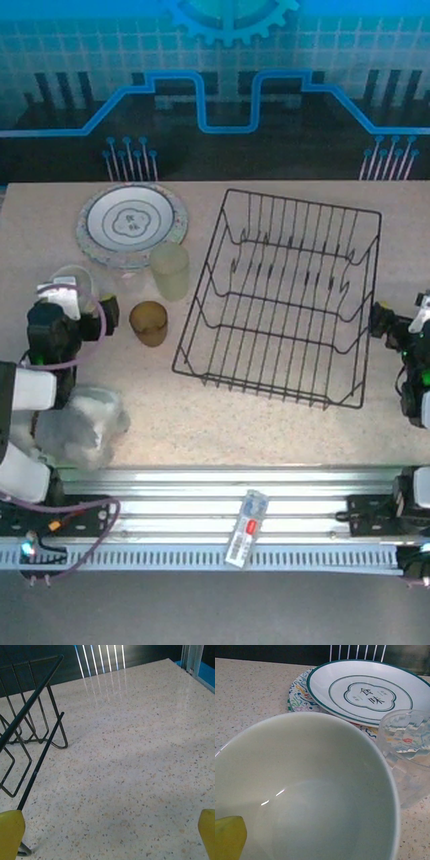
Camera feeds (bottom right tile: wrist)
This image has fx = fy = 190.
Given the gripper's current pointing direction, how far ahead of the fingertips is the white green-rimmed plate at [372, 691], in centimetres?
roughly 26.6 centimetres
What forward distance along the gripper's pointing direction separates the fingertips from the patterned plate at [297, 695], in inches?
roughly 9.0 inches
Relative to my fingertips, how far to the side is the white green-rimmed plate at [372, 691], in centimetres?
right 5.1 centimetres
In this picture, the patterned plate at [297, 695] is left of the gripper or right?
left
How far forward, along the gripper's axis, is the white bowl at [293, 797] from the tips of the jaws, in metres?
roughly 0.037 metres
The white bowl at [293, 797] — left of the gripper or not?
yes
